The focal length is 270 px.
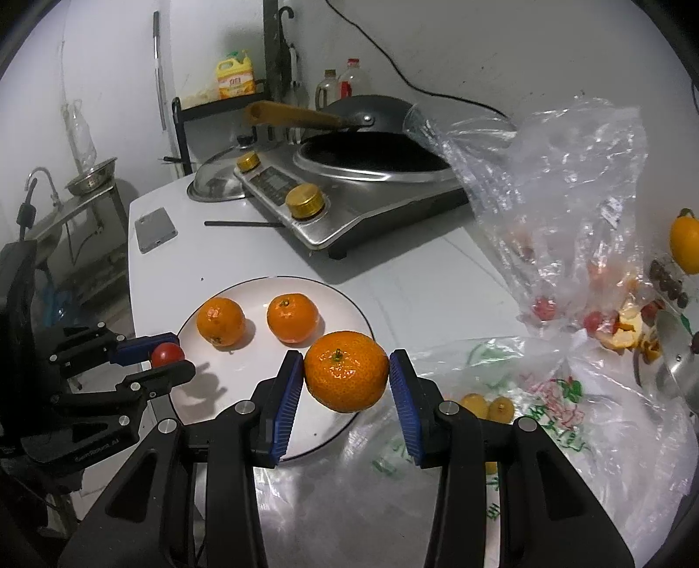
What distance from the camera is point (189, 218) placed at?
44.1 centimetres

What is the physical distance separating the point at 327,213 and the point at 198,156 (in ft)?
3.52

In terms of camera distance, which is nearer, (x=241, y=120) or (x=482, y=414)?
(x=482, y=414)

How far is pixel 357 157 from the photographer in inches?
13.96

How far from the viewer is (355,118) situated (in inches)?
15.27

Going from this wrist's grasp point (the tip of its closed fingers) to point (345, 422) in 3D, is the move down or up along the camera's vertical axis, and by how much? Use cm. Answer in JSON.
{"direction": "down", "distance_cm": 5.2}

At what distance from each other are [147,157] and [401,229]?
1399 mm

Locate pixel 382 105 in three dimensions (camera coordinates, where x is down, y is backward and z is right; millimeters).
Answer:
(-325, -402, 67)

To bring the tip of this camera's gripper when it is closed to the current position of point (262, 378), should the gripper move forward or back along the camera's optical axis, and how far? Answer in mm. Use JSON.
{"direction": "forward", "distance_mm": 80}

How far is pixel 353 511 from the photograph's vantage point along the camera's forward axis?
134mm

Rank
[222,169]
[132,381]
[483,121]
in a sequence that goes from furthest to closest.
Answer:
[222,169]
[483,121]
[132,381]

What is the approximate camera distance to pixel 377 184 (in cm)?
31.4

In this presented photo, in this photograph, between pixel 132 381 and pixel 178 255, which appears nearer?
pixel 132 381

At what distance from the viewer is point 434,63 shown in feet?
1.48

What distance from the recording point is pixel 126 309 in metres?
1.17

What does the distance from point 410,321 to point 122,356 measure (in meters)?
0.26

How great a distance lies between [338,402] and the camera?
105 millimetres

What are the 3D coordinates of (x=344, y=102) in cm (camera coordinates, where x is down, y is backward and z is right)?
(-34.6, -42.2, -0.2)

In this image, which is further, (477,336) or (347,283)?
(347,283)

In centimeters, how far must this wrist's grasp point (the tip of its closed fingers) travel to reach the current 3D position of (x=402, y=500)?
11.9

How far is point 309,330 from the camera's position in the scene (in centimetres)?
22.2

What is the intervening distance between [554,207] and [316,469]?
32.4cm

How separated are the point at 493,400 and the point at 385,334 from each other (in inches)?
4.65

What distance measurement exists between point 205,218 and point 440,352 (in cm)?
44.2

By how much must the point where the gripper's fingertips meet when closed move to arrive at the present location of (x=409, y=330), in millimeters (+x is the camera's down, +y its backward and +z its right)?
(6, -126, 61)

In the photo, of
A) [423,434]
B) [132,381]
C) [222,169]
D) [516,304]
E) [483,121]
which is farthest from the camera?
[222,169]

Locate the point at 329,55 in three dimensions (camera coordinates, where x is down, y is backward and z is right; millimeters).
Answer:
(-767, -649, -54)
